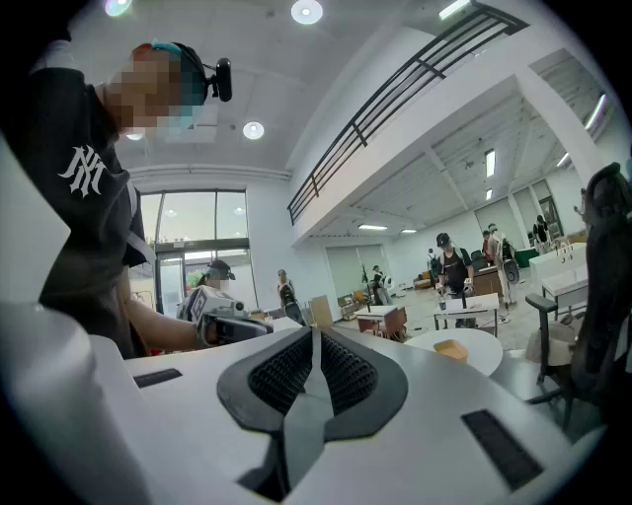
Which of these is closer to the viewer: the spot at pixel (397, 274) or the spot at pixel (321, 169)?
A: the spot at pixel (397, 274)
B: the spot at pixel (321, 169)
B
Does the gap between the lens and the spot at pixel (298, 279) exceed 7 meters?
A: No
B: Yes
A
Give me the range from the camera to the spot at pixel (408, 247).
A: 5.72 meters
B: 3.01 meters
C: 1.58 meters
D: 10.89 meters
A
Estimate how far from the lens the spot at pixel (225, 138) is.
A: 5.94 meters
B: 2.89 meters
C: 12.22 meters
B
What distance is the spot at pixel (413, 285) from the camera at?
A: 1.13 meters
B: 2.49 meters
C: 5.48 meters
C
